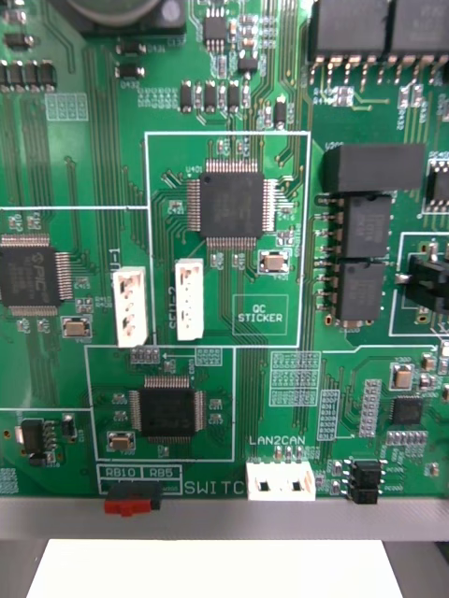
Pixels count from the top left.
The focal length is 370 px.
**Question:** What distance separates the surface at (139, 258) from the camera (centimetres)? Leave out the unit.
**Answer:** 21.8

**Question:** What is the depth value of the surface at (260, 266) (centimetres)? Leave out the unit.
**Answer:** 22.0

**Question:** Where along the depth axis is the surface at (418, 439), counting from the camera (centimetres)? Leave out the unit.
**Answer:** 25.2

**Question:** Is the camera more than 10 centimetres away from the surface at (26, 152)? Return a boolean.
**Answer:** true

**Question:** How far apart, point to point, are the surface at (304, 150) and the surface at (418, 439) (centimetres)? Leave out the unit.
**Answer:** 20.7

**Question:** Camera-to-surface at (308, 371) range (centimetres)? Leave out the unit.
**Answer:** 23.9

